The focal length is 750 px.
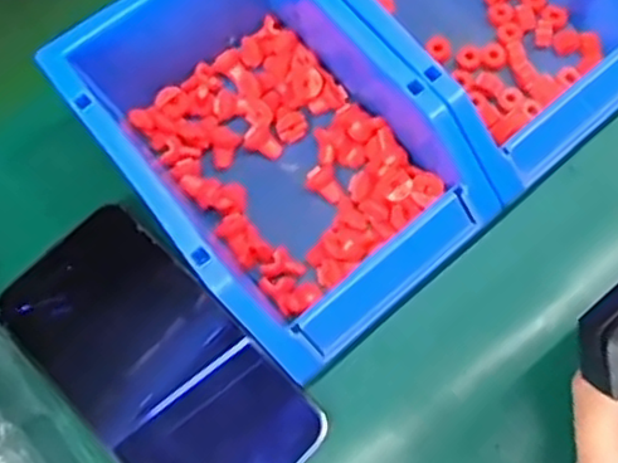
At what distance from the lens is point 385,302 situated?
13.60 inches

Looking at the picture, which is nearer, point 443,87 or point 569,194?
point 443,87

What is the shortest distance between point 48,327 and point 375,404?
0.159m

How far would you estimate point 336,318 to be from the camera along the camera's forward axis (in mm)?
338

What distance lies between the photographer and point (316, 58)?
1.316 feet

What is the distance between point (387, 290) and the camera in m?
0.344

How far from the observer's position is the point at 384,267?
34.1cm

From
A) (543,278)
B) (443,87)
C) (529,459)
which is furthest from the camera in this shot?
(543,278)

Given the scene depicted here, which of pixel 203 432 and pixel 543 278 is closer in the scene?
pixel 203 432

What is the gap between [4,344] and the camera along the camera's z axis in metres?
0.389

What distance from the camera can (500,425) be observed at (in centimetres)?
35.9

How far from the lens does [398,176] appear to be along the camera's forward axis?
367mm

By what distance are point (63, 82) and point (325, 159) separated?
125 millimetres

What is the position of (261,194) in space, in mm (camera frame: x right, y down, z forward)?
(-23, -20, 397)

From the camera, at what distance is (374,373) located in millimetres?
372

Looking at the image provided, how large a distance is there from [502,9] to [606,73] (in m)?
0.075

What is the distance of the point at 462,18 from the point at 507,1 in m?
0.027

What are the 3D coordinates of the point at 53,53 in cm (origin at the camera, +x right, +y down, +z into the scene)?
(-11.0, -7.9, 34.6)

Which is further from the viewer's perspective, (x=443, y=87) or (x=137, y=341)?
(x=137, y=341)

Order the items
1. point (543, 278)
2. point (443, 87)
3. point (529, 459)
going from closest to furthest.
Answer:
point (443, 87)
point (529, 459)
point (543, 278)

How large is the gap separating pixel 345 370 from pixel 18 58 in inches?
10.39

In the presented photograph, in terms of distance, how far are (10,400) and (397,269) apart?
0.597 feet

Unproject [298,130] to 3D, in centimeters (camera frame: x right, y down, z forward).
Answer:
(-0.4, -5.3, 39.6)
